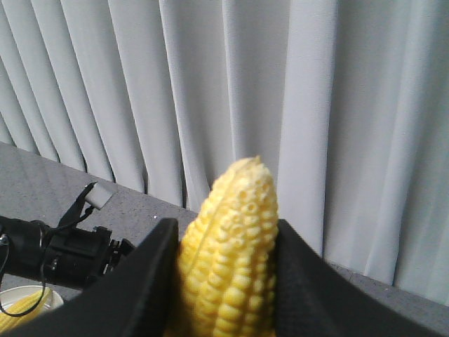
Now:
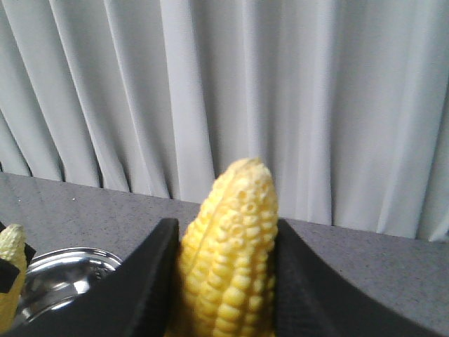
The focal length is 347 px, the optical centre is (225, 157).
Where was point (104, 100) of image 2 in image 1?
[202, 115]
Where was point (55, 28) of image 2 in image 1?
[161, 31]
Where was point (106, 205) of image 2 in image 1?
hidden
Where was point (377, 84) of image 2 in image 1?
out of view
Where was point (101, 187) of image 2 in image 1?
[183, 206]
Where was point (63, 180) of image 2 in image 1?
[144, 191]
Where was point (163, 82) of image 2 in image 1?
[276, 103]
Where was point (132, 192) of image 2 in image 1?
hidden
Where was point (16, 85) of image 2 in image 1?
[111, 88]
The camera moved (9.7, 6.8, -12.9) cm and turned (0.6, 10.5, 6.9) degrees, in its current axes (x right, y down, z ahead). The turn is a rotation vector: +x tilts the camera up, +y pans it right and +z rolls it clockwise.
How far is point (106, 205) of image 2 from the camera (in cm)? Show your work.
In image 1: hidden, so can't triangulate
Depth by eye ≈ 86.2 cm
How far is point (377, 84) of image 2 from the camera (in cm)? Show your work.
In image 1: out of view, so can't triangulate
Depth by eye ≈ 57.8 cm
